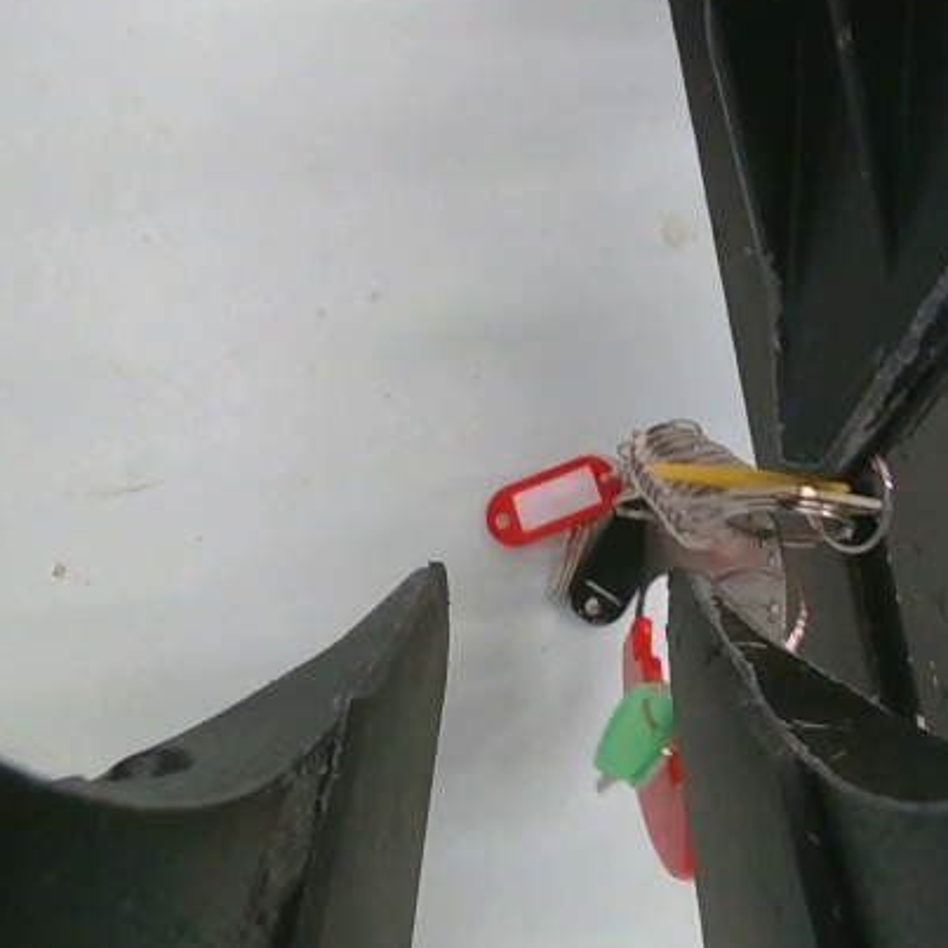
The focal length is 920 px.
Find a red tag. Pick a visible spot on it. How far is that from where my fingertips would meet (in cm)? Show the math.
Where the fingertips would meet: at (556, 570), depth ≈ 14.9 cm
Red tag: at (577, 490), depth ≈ 32.8 cm
Forward = object depth − fingertip depth = 32.8 − 14.9 = 17.9 cm
Right of the fingertips ≈ 0.5 cm
Down from the fingertips ≈ -0.7 cm
Straight-line distance = √(forward² + right² + down²) = √(17.9² + 0.5² + (-0.7)²) = 17.9 cm
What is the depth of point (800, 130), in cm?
13.4
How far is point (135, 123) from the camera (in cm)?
35.4
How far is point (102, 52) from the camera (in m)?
0.360
